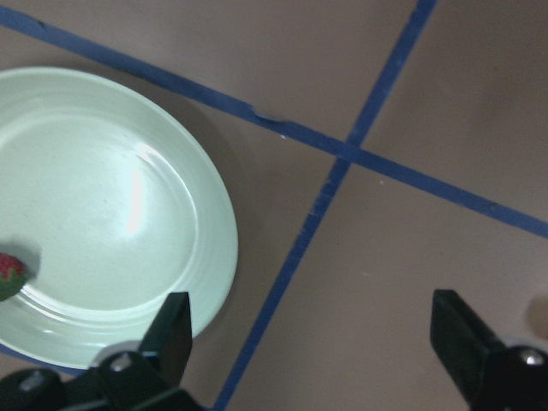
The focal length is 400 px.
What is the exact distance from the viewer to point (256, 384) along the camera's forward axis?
0.961ft

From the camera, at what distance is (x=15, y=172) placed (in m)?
0.223

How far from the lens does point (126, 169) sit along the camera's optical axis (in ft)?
0.748

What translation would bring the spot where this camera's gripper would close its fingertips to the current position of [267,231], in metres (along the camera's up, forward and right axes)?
(0.022, 0.088, -0.020)

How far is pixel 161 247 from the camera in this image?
24.8 cm

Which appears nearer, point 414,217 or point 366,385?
point 414,217

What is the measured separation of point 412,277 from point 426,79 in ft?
0.418

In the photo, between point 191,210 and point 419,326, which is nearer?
point 191,210

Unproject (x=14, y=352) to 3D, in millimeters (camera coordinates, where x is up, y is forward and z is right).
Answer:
(-100, 268, -180)

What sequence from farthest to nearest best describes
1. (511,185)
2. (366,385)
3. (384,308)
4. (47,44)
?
(366,385) > (384,308) > (511,185) > (47,44)

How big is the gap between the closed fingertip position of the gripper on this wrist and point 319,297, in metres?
0.112

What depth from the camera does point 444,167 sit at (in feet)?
0.786

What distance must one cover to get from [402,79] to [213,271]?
6.28 inches

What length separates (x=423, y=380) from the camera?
30.5cm

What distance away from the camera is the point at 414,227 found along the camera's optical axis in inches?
9.95

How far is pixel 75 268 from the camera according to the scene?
250 millimetres

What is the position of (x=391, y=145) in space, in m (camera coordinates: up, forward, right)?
(0.034, 0.232, 0.064)

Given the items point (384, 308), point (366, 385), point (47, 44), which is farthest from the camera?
point (366, 385)

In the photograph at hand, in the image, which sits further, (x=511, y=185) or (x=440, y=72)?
(x=511, y=185)

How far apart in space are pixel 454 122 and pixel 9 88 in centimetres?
23.9

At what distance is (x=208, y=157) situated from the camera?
0.225 metres

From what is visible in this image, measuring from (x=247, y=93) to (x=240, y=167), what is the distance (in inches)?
1.63

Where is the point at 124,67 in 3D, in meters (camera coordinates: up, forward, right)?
(0.071, 0.206, -0.081)

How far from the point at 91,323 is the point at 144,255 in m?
0.065

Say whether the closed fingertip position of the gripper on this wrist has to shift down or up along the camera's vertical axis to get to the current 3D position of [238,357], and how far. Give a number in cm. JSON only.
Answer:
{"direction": "down", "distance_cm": 6.9}

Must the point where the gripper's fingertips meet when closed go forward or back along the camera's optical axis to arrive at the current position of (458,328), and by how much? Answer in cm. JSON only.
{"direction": "back", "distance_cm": 3.8}

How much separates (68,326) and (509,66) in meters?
0.313
